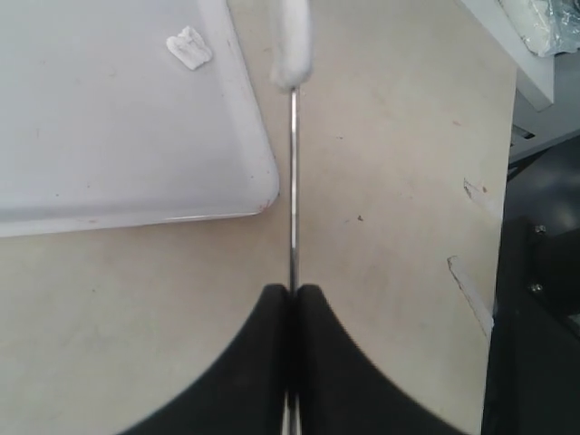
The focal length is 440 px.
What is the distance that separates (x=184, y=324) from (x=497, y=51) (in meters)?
0.610

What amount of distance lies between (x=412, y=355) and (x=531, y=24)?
610 millimetres

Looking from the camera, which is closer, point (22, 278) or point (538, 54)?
point (22, 278)

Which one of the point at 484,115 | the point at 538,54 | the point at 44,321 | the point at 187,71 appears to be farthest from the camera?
the point at 538,54

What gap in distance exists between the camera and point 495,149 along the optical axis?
0.514 metres

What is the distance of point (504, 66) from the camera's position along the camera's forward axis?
634 mm

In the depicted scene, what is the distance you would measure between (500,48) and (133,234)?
2.031 ft

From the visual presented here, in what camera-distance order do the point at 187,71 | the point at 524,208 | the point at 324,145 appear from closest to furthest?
the point at 187,71
the point at 324,145
the point at 524,208

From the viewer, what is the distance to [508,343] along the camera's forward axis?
14.34 inches

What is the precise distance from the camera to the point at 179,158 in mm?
274

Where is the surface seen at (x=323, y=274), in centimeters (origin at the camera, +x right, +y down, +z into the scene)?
(2.3, 5.2, 29.9)

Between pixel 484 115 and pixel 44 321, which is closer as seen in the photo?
pixel 44 321

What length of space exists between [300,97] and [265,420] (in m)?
0.322

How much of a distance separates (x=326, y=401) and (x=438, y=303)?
1.016ft

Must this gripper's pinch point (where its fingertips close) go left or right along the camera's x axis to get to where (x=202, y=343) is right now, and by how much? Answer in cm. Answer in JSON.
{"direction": "left", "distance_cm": 4.7}

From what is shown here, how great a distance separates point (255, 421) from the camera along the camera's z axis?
60 mm

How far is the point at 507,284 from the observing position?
39.7cm

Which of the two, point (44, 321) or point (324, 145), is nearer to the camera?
point (44, 321)

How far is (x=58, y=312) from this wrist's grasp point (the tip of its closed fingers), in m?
0.138

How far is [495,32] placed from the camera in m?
0.664

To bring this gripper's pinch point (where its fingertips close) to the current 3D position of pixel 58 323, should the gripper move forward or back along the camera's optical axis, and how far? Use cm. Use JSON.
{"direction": "forward", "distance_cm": 8.4}

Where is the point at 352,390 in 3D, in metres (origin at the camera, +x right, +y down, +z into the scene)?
(0.010, 0.030, 0.070)

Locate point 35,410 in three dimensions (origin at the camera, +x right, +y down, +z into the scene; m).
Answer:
(-0.105, 0.088, 0.186)

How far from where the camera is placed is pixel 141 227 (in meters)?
0.243

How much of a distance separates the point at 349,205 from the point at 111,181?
0.173m

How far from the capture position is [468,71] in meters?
0.564

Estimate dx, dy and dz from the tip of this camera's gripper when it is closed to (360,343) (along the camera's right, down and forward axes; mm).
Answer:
(45, 64, 173)
